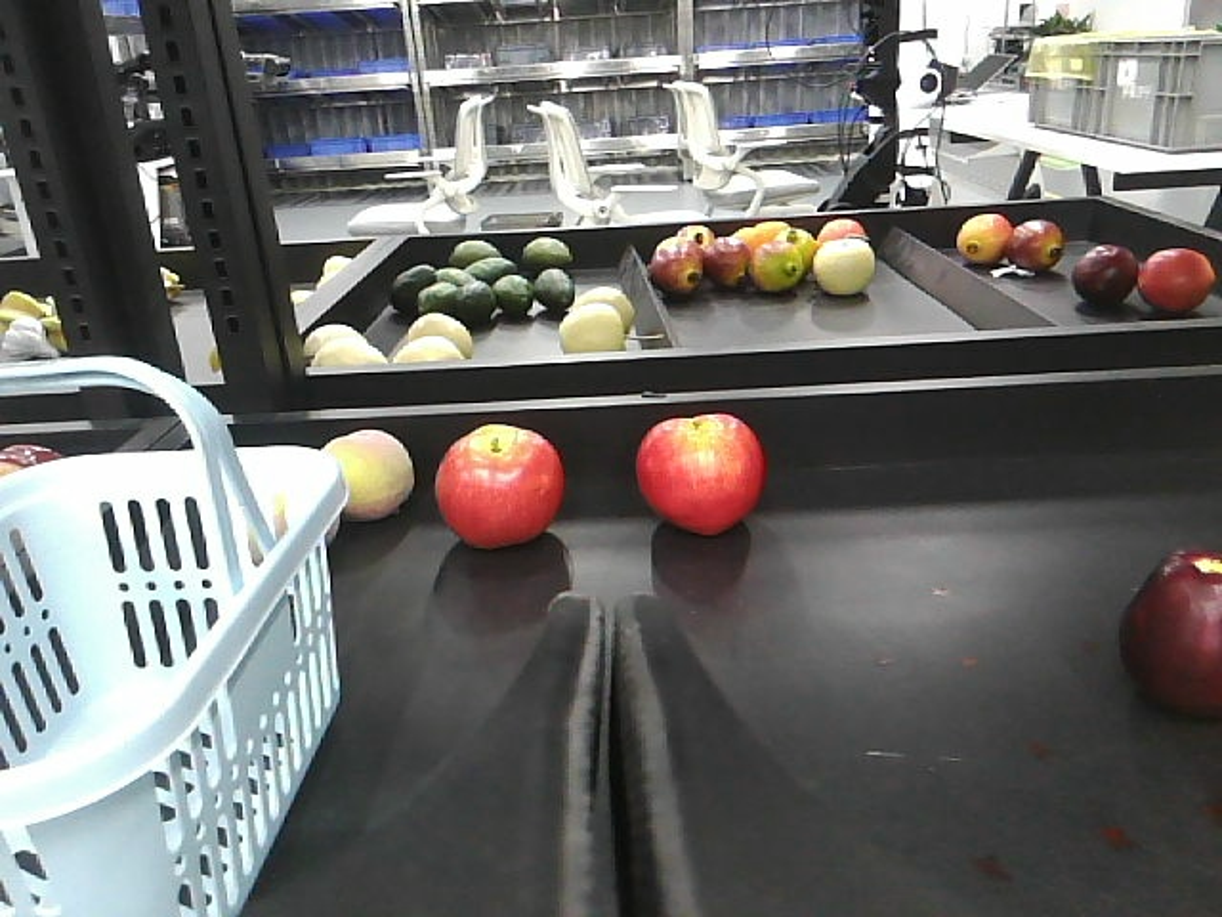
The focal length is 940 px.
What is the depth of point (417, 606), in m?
0.658
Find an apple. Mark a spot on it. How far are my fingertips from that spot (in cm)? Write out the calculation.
Where the fingertips would meet: at (607, 666), depth ≈ 12.0 cm
Apple: at (499, 486), depth ≈ 68.6 cm
Forward = object depth - fingertip depth = 68.6 - 12.0 = 56.6 cm
Right of the fingertips ≈ -7.8 cm
Down from the fingertips ≈ 1.0 cm
Total distance = √(forward² + right² + down²) = √(56.6² + (-7.8)² + 1.0²) = 57.1 cm
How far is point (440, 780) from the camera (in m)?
0.076
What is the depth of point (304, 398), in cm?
90.1
